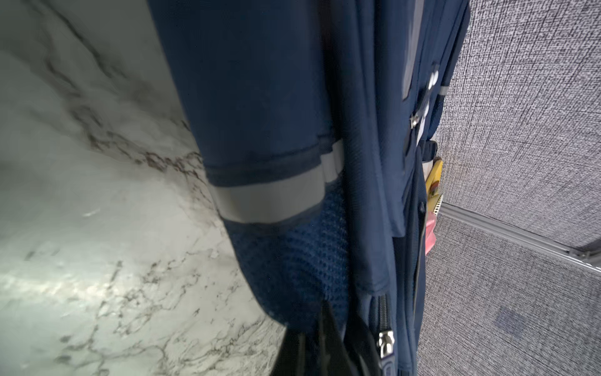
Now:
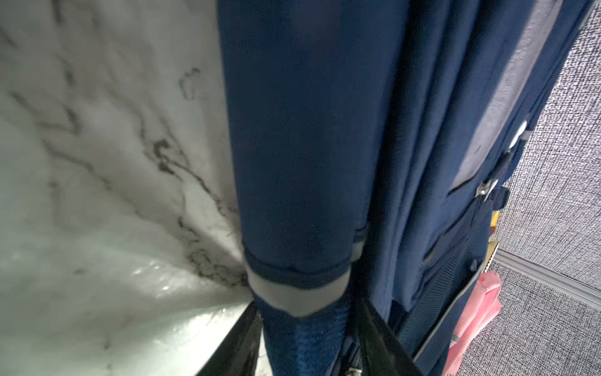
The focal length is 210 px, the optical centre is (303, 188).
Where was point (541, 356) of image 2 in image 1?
[473, 285]
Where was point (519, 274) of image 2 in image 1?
[459, 222]
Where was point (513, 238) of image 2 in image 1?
[454, 191]
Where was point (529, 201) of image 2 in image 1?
[464, 154]
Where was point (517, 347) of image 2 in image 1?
[456, 281]
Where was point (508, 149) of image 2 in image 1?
[428, 83]
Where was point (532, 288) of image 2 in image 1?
[468, 232]
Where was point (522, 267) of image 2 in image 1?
[461, 216]
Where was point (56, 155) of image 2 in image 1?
out of view
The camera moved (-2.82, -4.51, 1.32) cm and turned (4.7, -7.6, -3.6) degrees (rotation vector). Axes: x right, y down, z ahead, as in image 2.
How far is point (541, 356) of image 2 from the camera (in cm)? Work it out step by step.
Match in image 1: (473, 285)
Lens distortion: small, but non-square pixels can throw off triangulation
Depth by eye ≈ 63.1 cm
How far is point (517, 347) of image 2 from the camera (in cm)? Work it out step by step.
Match in image 1: (456, 281)
Lens distortion: small, but non-square pixels can throw off triangulation
Depth by eye ≈ 65.9 cm
